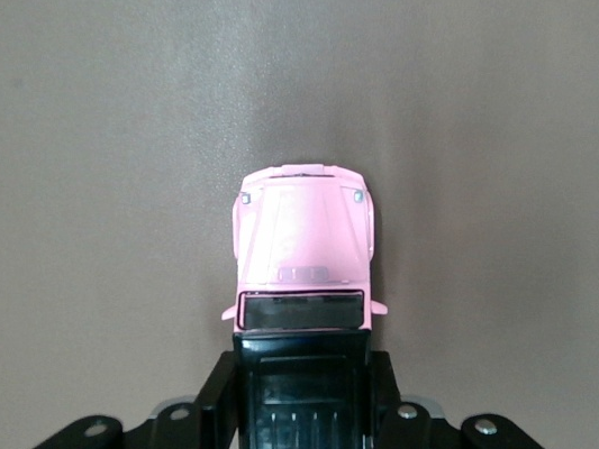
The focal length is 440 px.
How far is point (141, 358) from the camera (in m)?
0.183
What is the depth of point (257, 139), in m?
0.171
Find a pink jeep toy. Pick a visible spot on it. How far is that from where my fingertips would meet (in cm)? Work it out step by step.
Where the fingertips would meet: pixel (304, 373), depth ≈ 16.4 cm
Pink jeep toy: pixel (301, 216), depth ≈ 14.6 cm
Forward = object depth - fingertip depth = 14.6 - 16.4 = -1.8 cm
Right of the fingertips ≈ 0.0 cm
Down from the fingertips ≈ -6.0 cm
Straight-line distance = sqrt(forward^2 + right^2 + down^2) = sqrt((-1.8)^2 + 0.0^2 + (-6.0)^2) = 6.3 cm
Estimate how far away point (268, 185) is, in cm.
14.8
